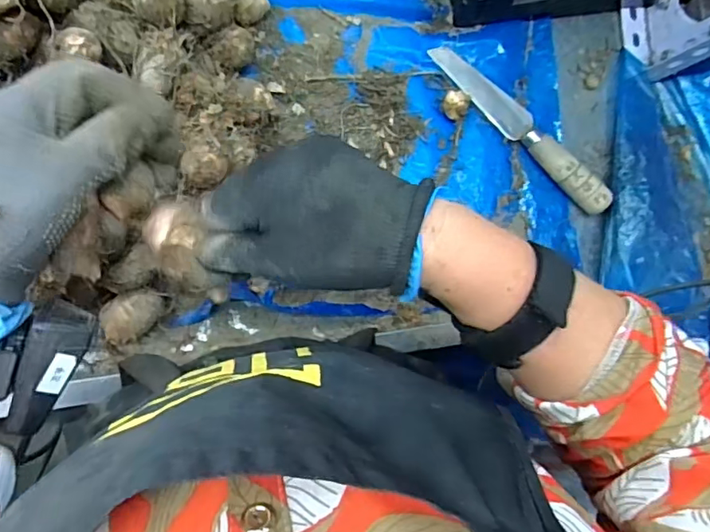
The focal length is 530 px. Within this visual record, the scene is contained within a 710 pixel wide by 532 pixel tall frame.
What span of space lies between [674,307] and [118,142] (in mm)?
460

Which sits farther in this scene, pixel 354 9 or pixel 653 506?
pixel 354 9

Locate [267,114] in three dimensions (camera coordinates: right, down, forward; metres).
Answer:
(-0.071, -0.123, 0.428)

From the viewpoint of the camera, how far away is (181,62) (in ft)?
1.26

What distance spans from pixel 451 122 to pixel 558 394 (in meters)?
0.28

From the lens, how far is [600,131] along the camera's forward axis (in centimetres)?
52.1

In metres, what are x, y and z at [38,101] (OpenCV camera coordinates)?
(-0.146, -0.076, 0.239)

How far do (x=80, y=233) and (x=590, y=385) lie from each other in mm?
268

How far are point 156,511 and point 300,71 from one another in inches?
14.62

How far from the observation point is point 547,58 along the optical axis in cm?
50.3

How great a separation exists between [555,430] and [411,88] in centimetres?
32.1

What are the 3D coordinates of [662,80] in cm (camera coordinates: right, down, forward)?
(29.7, -18.0, 53.3)

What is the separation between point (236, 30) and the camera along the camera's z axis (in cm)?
41.3

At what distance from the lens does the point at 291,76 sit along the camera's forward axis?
1.496ft

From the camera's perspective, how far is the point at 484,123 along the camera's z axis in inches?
19.34

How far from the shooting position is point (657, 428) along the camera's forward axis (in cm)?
26.3

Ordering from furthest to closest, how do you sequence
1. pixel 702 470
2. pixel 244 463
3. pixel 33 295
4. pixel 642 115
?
1. pixel 642 115
2. pixel 33 295
3. pixel 702 470
4. pixel 244 463

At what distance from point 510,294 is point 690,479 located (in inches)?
4.31

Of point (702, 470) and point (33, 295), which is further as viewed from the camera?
point (33, 295)

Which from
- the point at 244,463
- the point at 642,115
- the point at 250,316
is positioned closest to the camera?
the point at 244,463

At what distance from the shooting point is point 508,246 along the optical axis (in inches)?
10.55

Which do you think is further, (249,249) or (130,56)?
(130,56)

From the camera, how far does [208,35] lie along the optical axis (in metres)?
0.41
